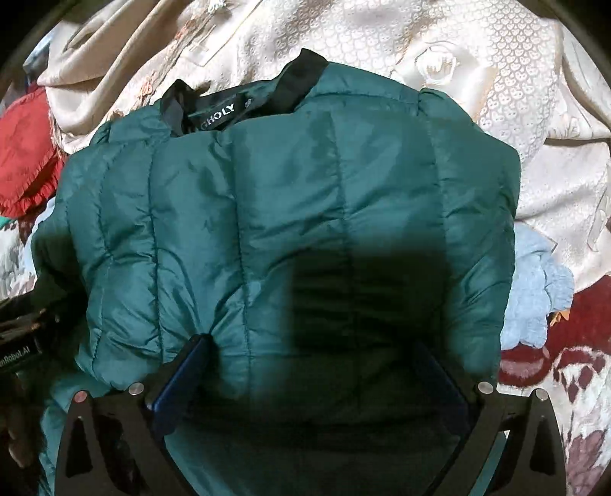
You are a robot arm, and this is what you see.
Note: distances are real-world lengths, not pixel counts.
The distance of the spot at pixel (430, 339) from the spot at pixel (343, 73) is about 20.2 centimetres.
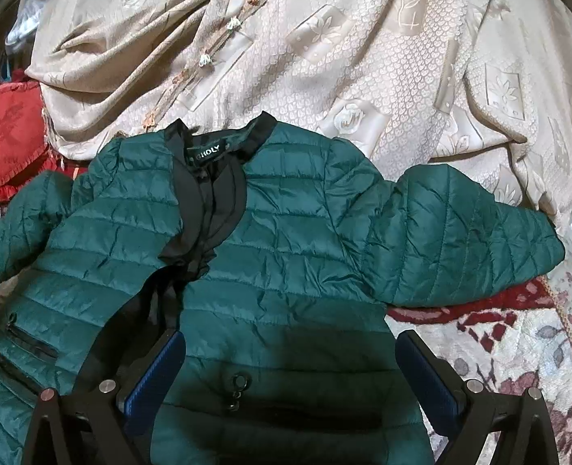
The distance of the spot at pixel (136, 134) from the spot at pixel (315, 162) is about 30.8 centimetres.
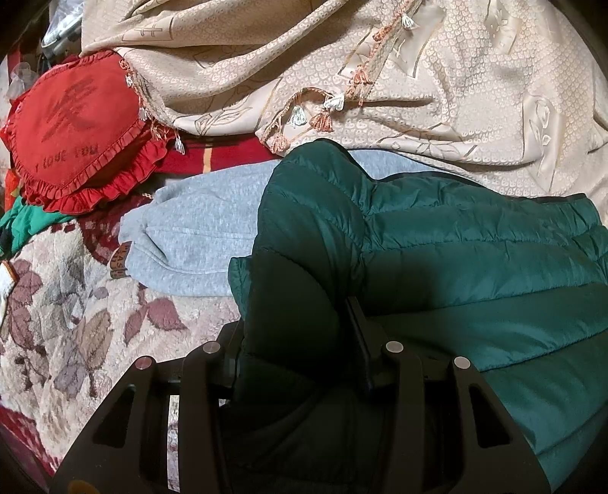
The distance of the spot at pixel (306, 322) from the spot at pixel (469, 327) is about 9.1 centimetres.
